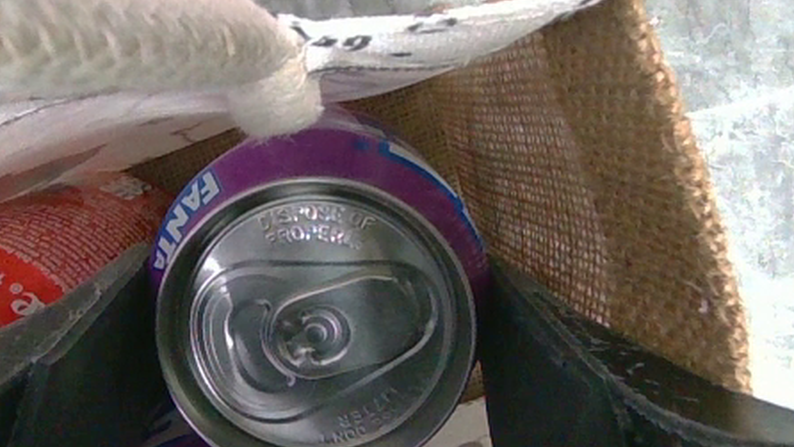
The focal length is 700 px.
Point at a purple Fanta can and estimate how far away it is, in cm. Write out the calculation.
Pixel: (319, 262)
Endpoints: (162, 366), (478, 239)
Apparent size = √((478 - 162)² + (366 - 239)²) = 341 px
True size ≈ 5.9 cm
Distance from the camera = focal length · true size / apparent size = 700 · 5.9 / 341 = 12.1 cm
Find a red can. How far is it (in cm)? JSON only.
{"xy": [15, 257], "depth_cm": 13.5}
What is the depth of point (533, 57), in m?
0.108
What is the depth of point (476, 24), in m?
0.078
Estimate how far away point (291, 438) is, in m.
0.118
